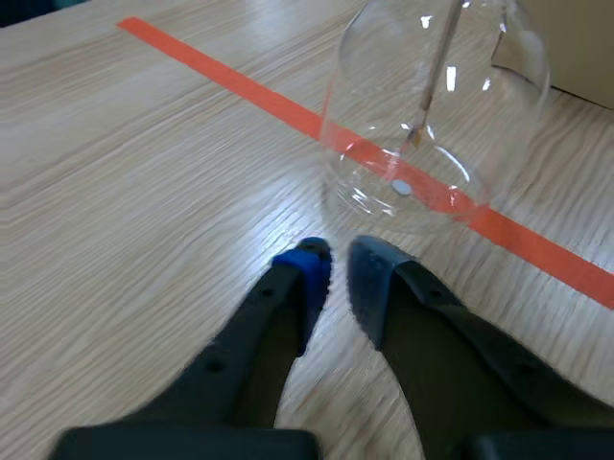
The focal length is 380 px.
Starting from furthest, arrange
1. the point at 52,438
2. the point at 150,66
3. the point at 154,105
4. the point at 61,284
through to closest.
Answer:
the point at 150,66, the point at 154,105, the point at 61,284, the point at 52,438

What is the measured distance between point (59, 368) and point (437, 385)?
0.141 m

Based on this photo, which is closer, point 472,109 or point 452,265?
point 452,265

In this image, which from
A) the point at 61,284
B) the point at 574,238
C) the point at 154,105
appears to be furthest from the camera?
the point at 154,105

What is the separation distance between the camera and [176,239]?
185 mm

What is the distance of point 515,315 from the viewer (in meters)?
0.163

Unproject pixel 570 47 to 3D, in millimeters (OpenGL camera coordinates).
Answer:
(174, 128, -250)

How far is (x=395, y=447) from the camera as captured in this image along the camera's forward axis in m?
0.132

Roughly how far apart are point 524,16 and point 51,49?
35.4 centimetres

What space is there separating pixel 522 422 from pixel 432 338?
3.3cm

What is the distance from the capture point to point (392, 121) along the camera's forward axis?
0.242 meters

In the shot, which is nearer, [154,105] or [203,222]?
[203,222]

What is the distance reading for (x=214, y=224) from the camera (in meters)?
0.190

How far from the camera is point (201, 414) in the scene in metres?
0.071

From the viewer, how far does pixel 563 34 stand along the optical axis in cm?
24.8

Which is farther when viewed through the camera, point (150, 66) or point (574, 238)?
point (150, 66)

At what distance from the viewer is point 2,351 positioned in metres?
0.150

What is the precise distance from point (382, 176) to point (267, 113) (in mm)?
90

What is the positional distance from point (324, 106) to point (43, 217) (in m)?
0.176

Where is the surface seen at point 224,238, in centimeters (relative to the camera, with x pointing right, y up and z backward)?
(-4.2, 0.0, -18.5)

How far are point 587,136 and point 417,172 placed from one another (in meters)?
0.124

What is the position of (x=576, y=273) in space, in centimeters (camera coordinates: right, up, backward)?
(12.6, -1.7, -17.7)

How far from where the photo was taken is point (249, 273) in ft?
0.570
